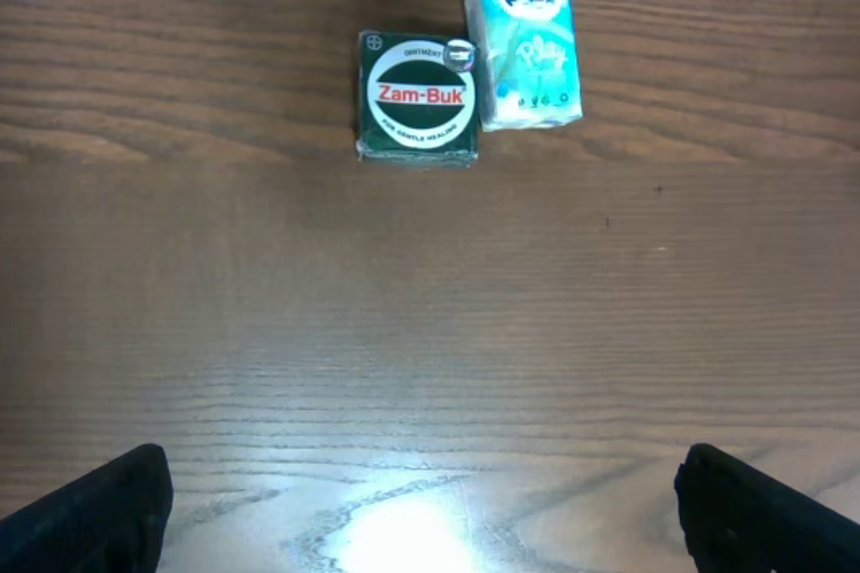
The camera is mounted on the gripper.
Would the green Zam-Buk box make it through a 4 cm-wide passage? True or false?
false

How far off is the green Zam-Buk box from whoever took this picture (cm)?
27.0 cm

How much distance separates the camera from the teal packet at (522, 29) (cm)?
26.7 cm

